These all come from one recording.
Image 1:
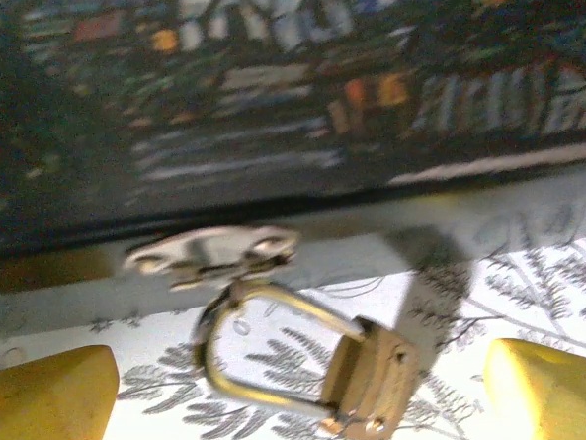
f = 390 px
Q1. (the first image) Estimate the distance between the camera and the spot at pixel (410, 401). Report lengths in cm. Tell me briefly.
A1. Depth: 11.5 cm.

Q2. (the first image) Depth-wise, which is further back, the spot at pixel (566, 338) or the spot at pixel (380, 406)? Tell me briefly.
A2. The spot at pixel (566, 338) sits farther back.

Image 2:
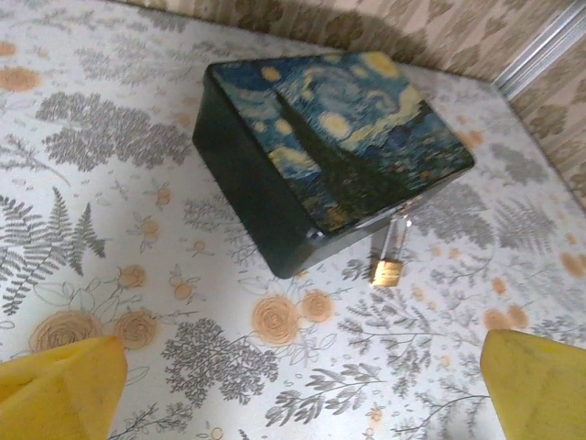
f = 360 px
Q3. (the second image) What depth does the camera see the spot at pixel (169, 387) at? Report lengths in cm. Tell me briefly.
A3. The depth is 24.1 cm.

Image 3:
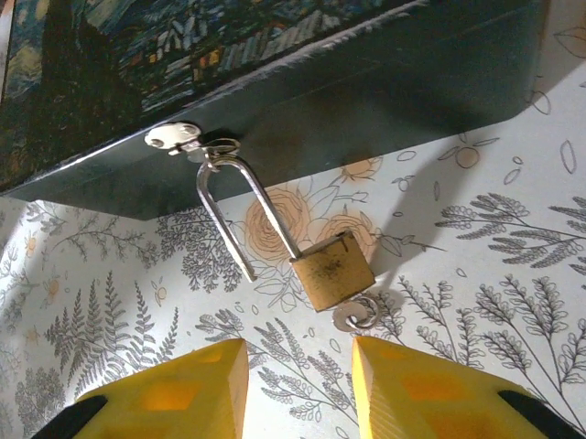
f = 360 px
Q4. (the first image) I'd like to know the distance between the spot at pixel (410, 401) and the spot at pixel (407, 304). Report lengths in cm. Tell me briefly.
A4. About 2.9 cm, straight-line.

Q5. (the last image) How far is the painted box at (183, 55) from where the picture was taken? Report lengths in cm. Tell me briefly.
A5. Maybe 12.0 cm.

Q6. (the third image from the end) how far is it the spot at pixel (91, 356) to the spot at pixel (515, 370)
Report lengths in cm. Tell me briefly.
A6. Somewhere around 9.3 cm.

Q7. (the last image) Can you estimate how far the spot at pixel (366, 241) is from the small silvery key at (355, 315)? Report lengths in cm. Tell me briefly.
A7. That's roughly 3.5 cm.

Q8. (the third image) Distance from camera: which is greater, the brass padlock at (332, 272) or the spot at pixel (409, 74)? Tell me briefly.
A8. The more distant is the brass padlock at (332, 272).

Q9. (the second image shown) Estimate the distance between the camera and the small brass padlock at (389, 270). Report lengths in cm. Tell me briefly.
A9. 34.3 cm.

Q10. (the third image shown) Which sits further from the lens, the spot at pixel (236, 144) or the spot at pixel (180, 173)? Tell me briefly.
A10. Farther: the spot at pixel (180, 173)

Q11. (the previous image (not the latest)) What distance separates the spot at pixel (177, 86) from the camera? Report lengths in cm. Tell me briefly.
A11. Looks like 38.4 cm.

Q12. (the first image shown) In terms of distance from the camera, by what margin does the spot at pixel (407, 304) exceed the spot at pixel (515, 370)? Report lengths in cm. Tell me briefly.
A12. By about 4.4 cm.

